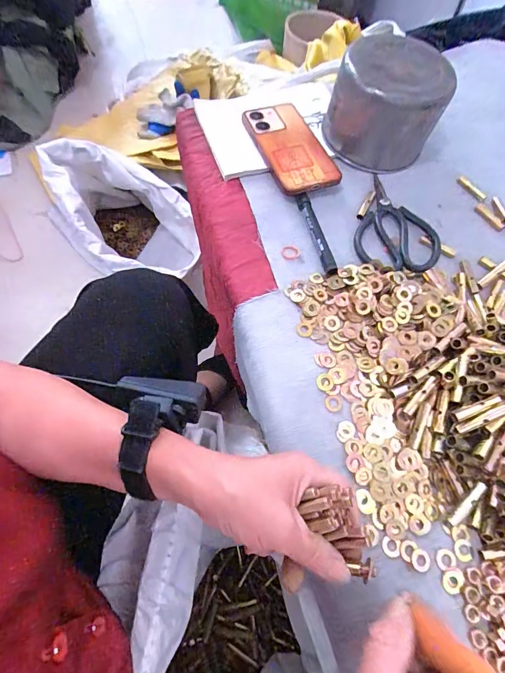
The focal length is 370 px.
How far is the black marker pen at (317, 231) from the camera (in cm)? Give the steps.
Edges: (300, 194), (333, 275)
Actual size across the view ≈ 10.2 cm
Apparent size = √((333 − 300)² + (275 − 194)²) = 87 px
Depth = focal length × actual size / apparent size = 370 × 10.2 / 87 = 43.4 cm
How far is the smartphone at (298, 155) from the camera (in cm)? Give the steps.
Edges: (267, 107), (317, 190)
Actual size across the view ≈ 12.6 cm
Apparent size = √((317 − 267)² + (190 − 107)²) = 97 px
Depth = focal length × actual size / apparent size = 370 × 12.6 / 97 = 48.1 cm
